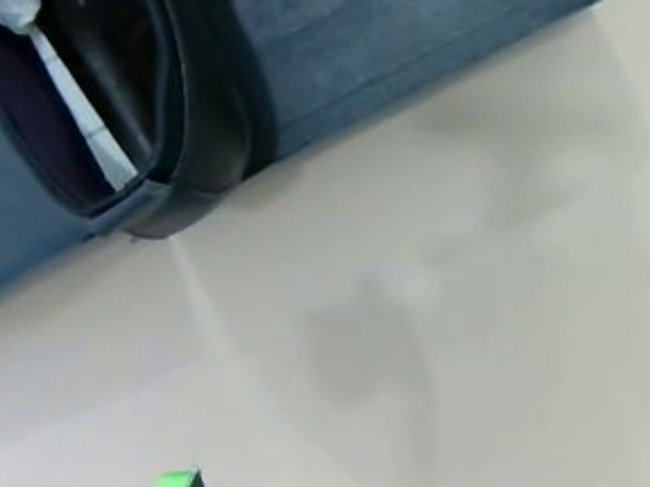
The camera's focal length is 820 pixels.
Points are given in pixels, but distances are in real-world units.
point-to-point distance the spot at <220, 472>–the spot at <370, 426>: 3.2 in.
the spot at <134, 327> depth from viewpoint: 16.0 in.
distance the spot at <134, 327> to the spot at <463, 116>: 7.5 in.
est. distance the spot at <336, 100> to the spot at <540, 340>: 5.6 in.
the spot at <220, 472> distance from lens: 15.8 in.
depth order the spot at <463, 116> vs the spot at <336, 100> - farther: The spot at <463, 116>.
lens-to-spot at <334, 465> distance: 15.2 in.
